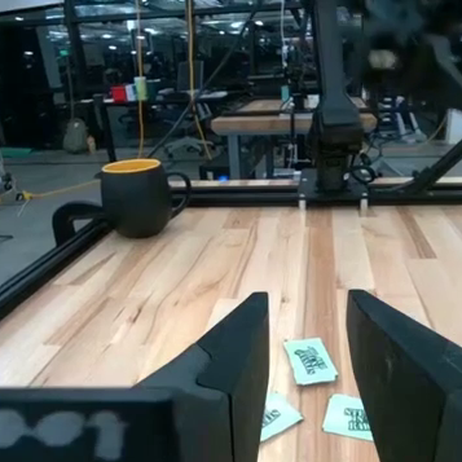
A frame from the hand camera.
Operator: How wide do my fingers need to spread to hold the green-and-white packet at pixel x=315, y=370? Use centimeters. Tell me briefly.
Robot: To grasp the green-and-white packet at pixel x=315, y=370, the gripper must open about 3.4 cm.
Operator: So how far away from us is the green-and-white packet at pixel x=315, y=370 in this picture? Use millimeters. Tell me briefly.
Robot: In camera coordinates, the green-and-white packet at pixel x=315, y=370 has a depth of 349 mm.
